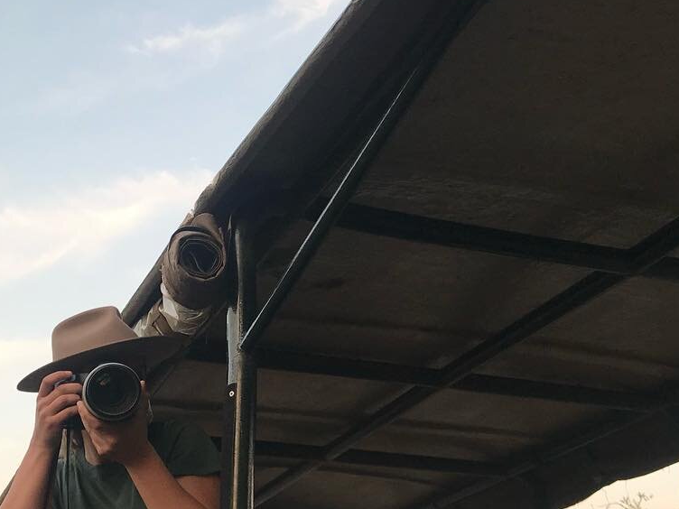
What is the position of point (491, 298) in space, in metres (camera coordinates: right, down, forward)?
(0.50, 0.15, 3.44)

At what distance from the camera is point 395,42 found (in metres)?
2.04

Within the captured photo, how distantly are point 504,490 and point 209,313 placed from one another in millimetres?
2879

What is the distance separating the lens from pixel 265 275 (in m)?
3.18

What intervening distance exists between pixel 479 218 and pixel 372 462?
2.01 m

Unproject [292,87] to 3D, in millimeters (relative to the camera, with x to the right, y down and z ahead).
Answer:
(-95, -333, 2131)

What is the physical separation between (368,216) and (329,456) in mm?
2066

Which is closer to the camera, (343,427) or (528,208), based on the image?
(528,208)

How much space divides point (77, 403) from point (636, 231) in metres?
1.69

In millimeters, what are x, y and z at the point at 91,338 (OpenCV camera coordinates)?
(-670, 229, 2809)

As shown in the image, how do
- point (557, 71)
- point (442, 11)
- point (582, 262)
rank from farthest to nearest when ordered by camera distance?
point (582, 262)
point (557, 71)
point (442, 11)

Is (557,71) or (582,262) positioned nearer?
(557,71)

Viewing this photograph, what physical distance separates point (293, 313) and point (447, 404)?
1073 mm

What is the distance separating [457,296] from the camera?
3.43m

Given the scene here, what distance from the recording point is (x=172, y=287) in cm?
250

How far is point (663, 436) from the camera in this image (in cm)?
426

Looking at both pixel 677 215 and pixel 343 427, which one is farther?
pixel 343 427

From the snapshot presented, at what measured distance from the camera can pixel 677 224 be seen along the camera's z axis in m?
2.91

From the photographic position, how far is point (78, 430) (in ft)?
8.88

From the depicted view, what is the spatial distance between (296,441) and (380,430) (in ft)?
1.25

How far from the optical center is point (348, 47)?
2024 millimetres

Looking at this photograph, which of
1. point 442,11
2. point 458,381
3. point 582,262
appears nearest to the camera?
point 442,11

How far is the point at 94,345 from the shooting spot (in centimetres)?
278
